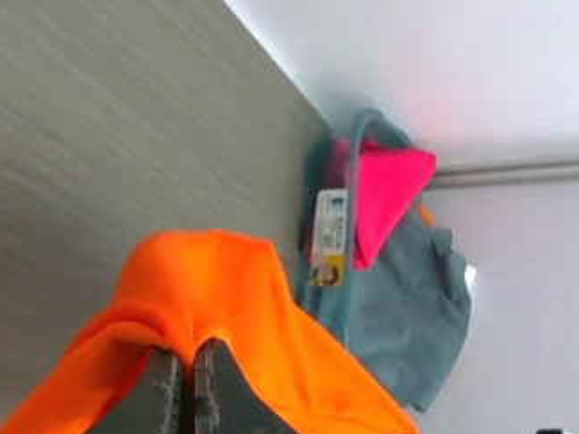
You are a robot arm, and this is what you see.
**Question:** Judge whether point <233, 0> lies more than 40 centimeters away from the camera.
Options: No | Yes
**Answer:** Yes

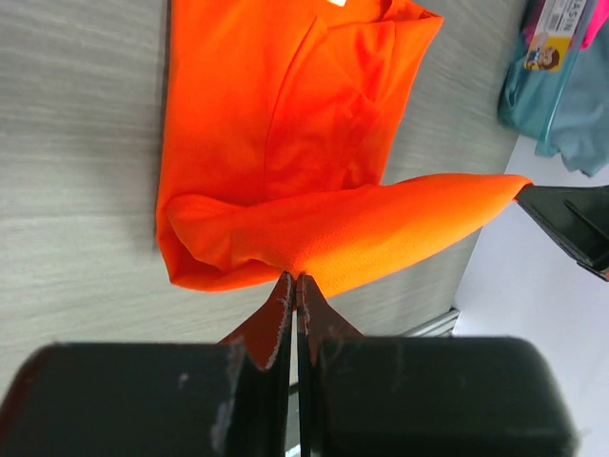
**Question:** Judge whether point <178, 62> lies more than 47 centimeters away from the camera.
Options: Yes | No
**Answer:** No

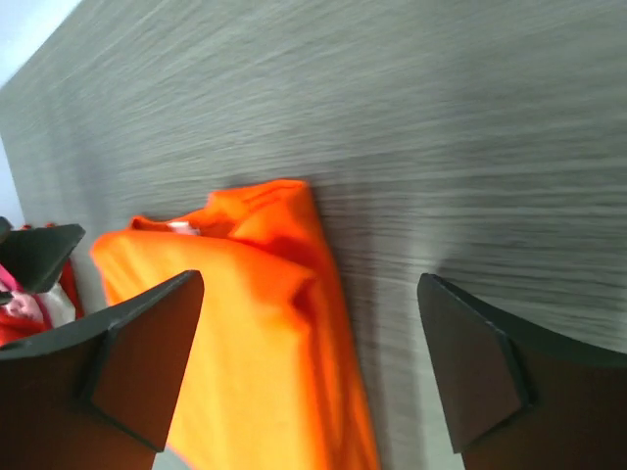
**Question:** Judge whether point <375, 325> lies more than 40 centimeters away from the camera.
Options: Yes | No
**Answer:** No

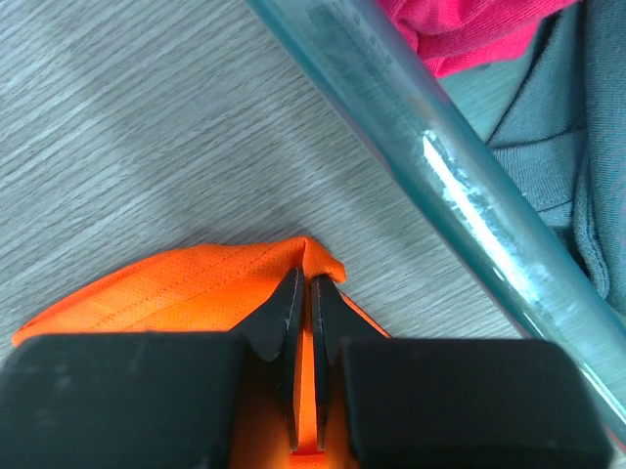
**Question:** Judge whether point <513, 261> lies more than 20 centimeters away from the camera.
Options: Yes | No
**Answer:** No

